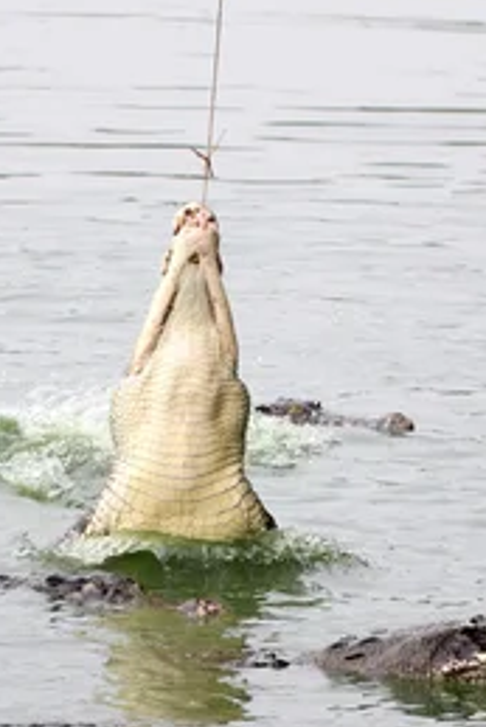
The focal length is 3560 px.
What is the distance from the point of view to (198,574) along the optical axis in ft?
42.3

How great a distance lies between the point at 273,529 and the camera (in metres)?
13.2

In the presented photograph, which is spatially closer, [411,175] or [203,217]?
[203,217]

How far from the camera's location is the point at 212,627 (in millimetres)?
12207

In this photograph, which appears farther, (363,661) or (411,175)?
(411,175)

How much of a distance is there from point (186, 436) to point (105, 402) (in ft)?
7.49

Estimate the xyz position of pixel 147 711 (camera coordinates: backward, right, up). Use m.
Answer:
(-11.22, -0.30, -1.10)

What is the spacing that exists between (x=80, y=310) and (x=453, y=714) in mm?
6231

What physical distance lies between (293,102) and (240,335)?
6.64 meters

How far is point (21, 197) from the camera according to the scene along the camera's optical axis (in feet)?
65.0

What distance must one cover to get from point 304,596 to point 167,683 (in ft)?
3.99

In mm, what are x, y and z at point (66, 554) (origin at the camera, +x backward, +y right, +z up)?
(-13001, -646, -697)

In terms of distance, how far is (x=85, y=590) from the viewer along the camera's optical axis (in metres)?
12.3

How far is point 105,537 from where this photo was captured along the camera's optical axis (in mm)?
13057

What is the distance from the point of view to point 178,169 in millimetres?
20659

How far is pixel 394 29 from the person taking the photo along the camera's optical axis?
25988mm

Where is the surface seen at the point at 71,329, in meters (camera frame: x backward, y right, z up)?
(-16.75, -0.81, 0.16)

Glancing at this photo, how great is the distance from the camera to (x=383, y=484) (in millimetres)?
14057

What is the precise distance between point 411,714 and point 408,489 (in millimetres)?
2815

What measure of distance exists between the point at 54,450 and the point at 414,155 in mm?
7172
